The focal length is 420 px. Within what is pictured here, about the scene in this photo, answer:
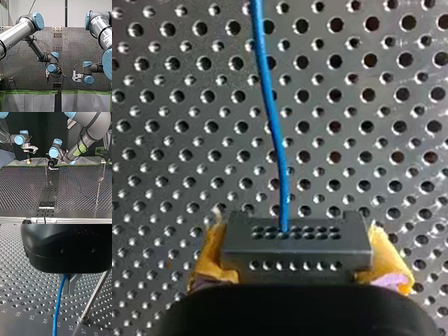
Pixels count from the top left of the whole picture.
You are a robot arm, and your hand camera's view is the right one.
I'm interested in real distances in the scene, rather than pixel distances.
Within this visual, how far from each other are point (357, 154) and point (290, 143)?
0.146 feet

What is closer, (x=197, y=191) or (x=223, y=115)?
(x=223, y=115)

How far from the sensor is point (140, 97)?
0.909 feet

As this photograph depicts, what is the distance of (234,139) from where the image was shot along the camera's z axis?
27.8 centimetres

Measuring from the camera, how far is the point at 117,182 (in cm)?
30.3

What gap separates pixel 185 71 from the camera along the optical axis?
0.27 m

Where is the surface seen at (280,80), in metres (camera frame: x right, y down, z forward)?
(0.000, -0.054, 0.261)

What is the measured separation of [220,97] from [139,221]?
11.6 cm

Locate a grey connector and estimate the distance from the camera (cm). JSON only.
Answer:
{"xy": [297, 242], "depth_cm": 11.5}

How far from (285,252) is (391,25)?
17.5cm

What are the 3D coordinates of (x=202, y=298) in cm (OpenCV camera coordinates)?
(-1.5, 2.5, 8.0)

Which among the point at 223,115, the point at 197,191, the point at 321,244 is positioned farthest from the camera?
the point at 197,191

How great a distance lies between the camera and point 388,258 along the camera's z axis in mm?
118

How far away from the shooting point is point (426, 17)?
236 millimetres

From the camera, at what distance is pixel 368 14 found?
239mm

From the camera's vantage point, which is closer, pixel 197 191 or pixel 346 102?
pixel 346 102

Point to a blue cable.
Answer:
(272,105)

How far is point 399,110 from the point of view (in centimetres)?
25.6
